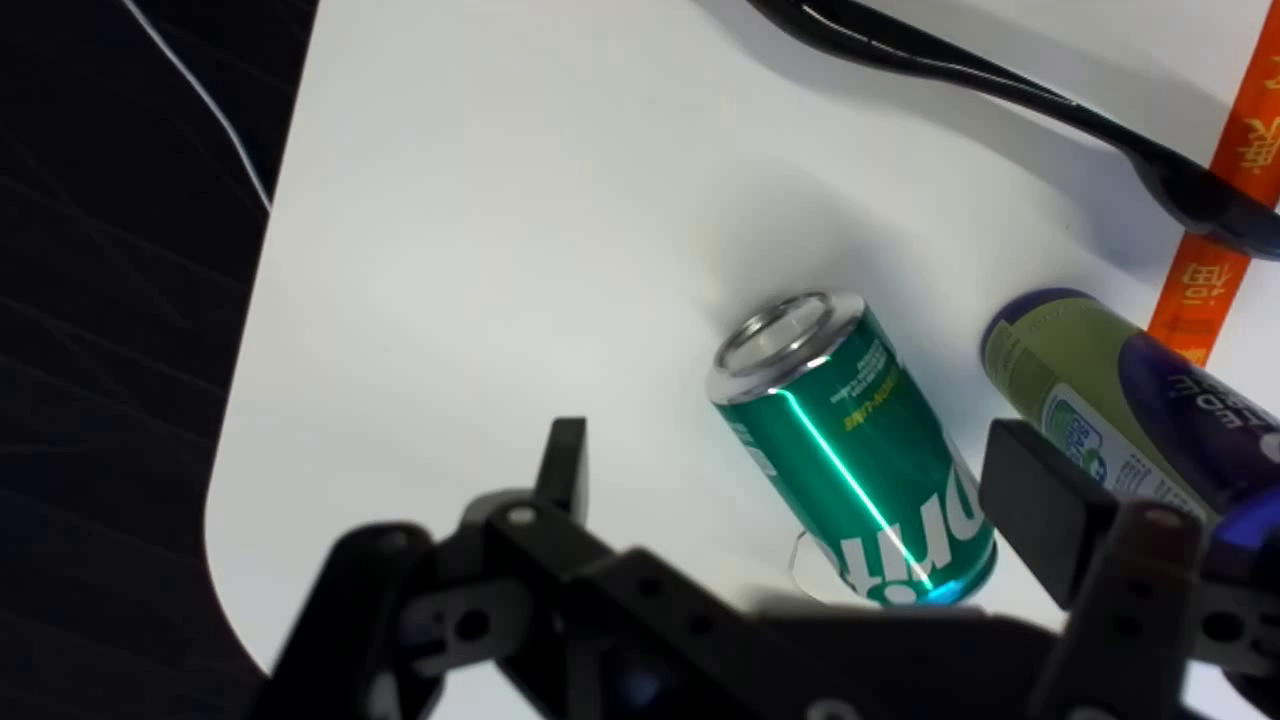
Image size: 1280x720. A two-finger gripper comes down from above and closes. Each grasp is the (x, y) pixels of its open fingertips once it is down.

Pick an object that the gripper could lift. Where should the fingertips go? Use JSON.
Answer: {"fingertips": [[762, 514], [966, 399]]}

